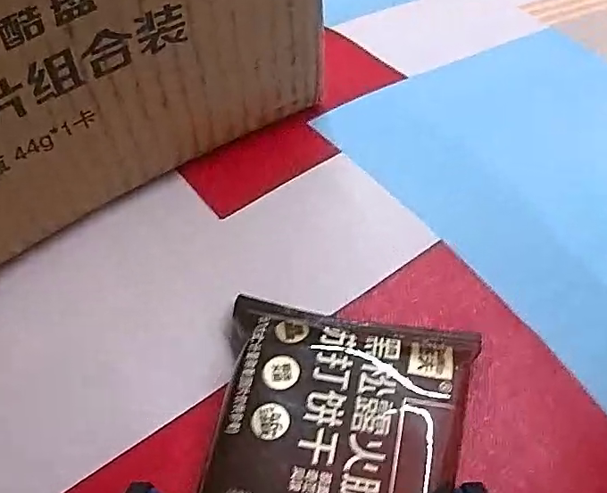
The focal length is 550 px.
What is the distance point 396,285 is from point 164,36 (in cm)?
9.4

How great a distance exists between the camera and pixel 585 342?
0.453 ft

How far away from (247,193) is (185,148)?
2.5 centimetres

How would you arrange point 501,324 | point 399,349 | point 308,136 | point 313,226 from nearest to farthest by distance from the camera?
point 399,349 → point 501,324 → point 313,226 → point 308,136

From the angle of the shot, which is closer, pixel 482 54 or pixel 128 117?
pixel 128 117

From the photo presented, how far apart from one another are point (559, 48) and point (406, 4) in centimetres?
7.6

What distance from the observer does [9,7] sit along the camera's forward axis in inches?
4.18

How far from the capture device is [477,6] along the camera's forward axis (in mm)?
253

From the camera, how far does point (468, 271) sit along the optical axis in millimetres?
153

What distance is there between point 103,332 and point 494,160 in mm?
138

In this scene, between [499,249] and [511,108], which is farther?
[511,108]

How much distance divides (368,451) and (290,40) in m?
0.123

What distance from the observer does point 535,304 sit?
14.6 centimetres

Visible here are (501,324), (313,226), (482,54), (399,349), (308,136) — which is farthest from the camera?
(482,54)

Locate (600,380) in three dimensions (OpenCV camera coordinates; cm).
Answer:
(8.1, 3.3, 13.1)

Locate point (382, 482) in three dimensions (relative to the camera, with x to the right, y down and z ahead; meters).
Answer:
(0.016, 0.048, 0.104)

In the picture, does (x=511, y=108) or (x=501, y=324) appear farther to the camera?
(x=511, y=108)

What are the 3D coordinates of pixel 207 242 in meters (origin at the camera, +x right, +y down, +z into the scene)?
(-0.029, -0.002, 0.163)

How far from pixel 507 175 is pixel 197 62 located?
105 mm

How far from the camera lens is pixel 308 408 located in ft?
0.371

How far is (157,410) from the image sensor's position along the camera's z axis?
0.430 feet

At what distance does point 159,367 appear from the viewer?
0.138m

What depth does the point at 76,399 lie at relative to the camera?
0.437 ft
